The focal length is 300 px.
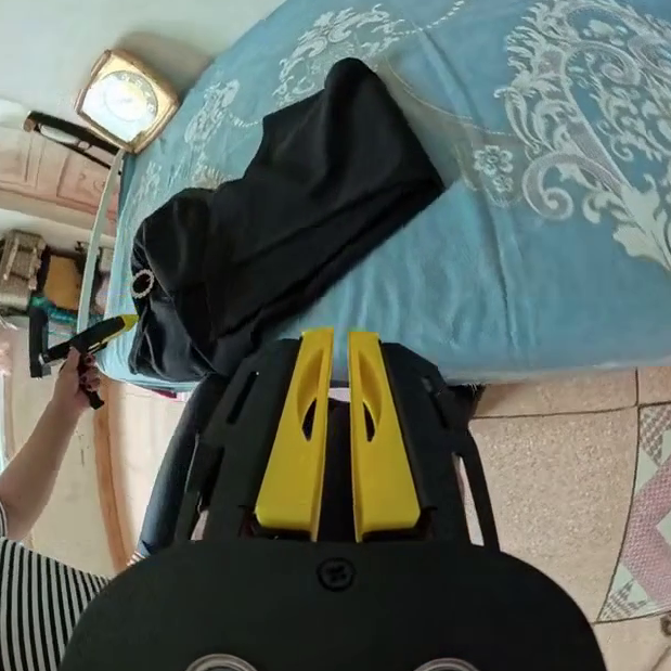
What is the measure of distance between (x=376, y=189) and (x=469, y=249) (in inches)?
4.14

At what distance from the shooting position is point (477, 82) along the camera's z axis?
0.225 meters

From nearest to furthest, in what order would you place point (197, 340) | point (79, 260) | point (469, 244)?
1. point (469, 244)
2. point (197, 340)
3. point (79, 260)

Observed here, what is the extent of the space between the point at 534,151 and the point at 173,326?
52.5 centimetres

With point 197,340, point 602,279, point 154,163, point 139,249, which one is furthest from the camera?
point 154,163

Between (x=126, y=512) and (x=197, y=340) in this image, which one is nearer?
(x=197, y=340)

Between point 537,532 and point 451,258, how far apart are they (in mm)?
718

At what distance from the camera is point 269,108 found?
1.410ft

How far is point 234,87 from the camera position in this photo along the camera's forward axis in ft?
1.721

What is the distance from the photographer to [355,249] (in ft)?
0.899

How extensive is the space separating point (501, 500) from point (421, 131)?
2.491 ft

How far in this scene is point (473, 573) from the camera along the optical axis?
1.66 inches

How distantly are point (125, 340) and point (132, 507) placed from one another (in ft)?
7.298

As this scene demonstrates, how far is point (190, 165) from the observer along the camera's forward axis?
58.1 cm

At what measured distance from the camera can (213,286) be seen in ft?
1.307

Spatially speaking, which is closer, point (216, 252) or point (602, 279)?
point (602, 279)

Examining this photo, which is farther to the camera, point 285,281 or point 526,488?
point 526,488

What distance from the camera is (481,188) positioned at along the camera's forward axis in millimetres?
217

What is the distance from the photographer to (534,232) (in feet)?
0.624

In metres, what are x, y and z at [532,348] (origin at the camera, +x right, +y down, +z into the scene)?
(0.140, 0.009, 0.189)

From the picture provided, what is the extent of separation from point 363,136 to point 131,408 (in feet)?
7.968

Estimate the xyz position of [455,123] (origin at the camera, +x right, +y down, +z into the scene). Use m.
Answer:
(0.114, -0.204, 0.236)

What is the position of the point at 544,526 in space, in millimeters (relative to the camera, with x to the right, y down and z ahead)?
(488, 443, 521)
